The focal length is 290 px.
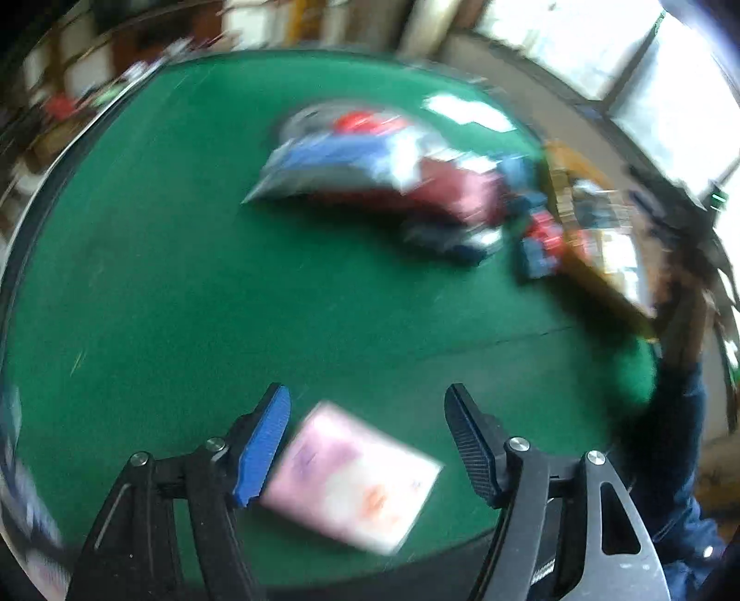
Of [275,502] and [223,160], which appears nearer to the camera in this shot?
[275,502]

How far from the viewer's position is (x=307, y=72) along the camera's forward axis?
354mm

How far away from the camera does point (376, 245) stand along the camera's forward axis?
21.1 cm

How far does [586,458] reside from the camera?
62mm

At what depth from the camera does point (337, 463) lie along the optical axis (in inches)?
4.89

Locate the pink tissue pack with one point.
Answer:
(351,476)

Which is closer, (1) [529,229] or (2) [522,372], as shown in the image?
(2) [522,372]

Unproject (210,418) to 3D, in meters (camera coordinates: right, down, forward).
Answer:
(-0.088, 0.060, 0.135)

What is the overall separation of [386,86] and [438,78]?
240mm

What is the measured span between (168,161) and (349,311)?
24.5 cm

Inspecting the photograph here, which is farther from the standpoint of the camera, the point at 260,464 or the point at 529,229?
the point at 529,229

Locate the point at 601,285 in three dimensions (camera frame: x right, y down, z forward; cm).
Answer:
(25.4, -3.0, 22.9)

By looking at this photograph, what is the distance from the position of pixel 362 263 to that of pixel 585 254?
0.794 ft

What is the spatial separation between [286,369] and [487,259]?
0.621ft

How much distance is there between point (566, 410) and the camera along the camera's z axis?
189 millimetres

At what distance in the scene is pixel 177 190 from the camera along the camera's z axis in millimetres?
193

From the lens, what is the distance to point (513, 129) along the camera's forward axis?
43.6cm

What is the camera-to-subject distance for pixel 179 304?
6.18 inches
